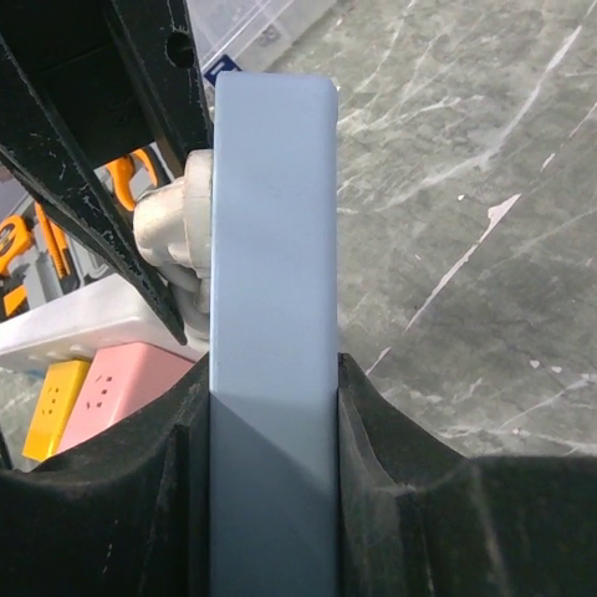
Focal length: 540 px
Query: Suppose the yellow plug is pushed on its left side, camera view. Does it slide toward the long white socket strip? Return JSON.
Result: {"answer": "yes"}
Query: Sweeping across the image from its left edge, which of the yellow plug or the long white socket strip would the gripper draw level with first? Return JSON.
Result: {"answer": "the yellow plug"}
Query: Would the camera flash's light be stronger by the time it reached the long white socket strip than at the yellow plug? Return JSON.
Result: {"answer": "yes"}
